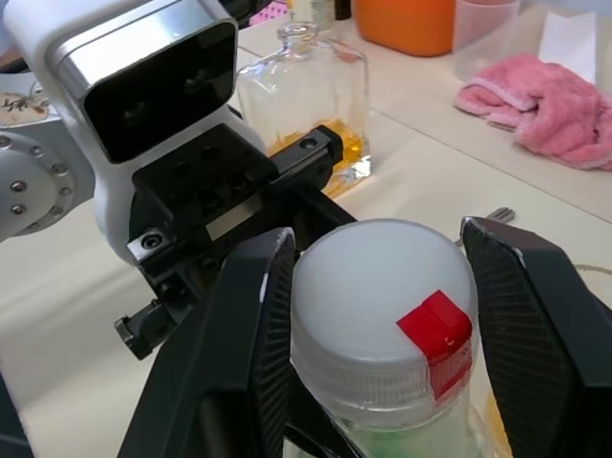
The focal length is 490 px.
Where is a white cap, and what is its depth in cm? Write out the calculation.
Location: (384, 291)
Edge pixels: (384, 220), (384, 426)
Span in pixels = 426 - 220 = 206 px
Physical span ≈ 4.1 cm
Distance from the camera = focal length * physical span / span in pixels = 490 * 4.1 / 206 = 9.8 cm
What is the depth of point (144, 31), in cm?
10.5
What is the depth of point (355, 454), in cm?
10.5
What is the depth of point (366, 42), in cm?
64.5
